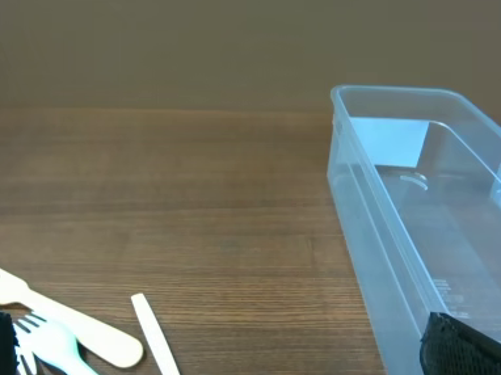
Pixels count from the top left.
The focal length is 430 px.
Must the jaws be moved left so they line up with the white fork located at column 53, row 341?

yes

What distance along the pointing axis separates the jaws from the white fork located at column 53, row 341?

126 millimetres

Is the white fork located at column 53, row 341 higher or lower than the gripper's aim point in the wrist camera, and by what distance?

down: 136 millimetres

